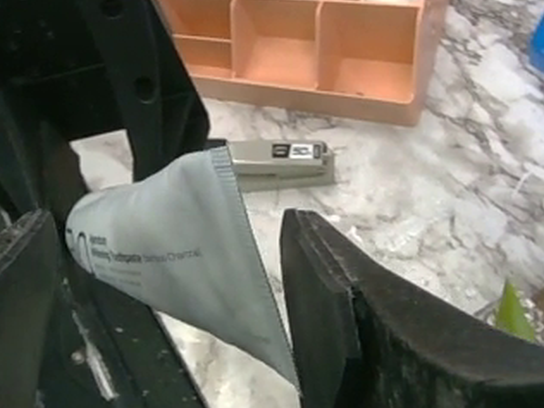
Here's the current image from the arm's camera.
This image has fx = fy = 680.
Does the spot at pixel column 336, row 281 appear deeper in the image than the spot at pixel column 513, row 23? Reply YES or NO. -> NO
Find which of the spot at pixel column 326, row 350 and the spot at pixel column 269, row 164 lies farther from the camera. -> the spot at pixel column 269, row 164
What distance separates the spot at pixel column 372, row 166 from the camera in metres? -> 0.587 meters
